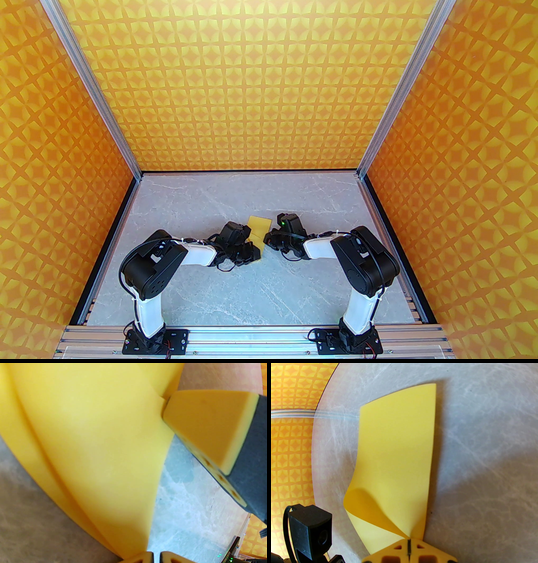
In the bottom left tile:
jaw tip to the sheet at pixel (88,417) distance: 7.4 centimetres
